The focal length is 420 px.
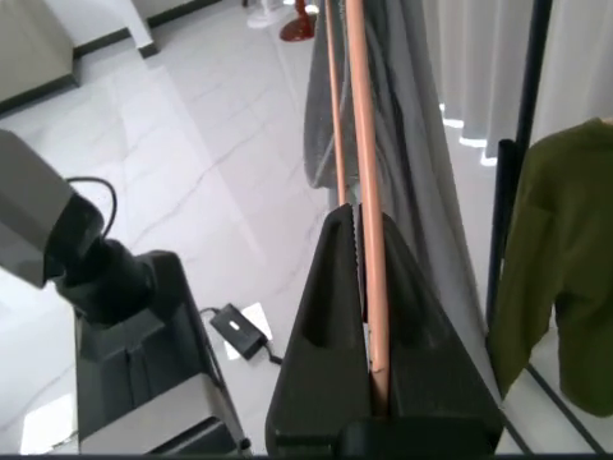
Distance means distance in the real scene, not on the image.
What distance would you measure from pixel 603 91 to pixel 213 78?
8.277 ft

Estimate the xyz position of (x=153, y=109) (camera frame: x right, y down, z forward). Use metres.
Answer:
(-1.069, -0.849, 2.942)

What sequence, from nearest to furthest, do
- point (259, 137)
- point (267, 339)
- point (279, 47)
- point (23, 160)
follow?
point (23, 160) < point (267, 339) < point (259, 137) < point (279, 47)

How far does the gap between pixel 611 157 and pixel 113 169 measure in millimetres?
2621

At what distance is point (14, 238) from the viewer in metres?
0.396

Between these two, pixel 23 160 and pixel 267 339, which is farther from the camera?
pixel 267 339

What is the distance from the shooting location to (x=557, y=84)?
4.169 ft

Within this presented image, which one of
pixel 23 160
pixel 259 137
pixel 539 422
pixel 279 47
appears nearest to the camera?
pixel 23 160

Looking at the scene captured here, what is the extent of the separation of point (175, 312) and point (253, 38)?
3.274 m

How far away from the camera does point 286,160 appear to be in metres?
2.044

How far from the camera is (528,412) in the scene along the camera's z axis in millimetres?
1001

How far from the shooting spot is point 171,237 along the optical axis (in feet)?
6.324

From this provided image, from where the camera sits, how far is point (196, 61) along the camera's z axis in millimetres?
3320

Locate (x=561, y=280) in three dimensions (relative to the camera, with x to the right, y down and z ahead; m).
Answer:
(0.303, 0.060, 0.477)

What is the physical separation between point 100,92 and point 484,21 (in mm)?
3178

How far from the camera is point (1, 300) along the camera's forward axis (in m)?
1.948

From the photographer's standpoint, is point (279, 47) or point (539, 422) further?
point (279, 47)

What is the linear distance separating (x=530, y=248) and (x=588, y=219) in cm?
8.0

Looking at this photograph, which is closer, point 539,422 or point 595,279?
point 595,279

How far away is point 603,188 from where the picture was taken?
1.288 feet

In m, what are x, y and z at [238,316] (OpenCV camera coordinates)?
(-0.237, 0.302, 1.462)

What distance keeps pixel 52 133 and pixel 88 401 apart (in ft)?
11.048

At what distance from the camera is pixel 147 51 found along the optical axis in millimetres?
3784
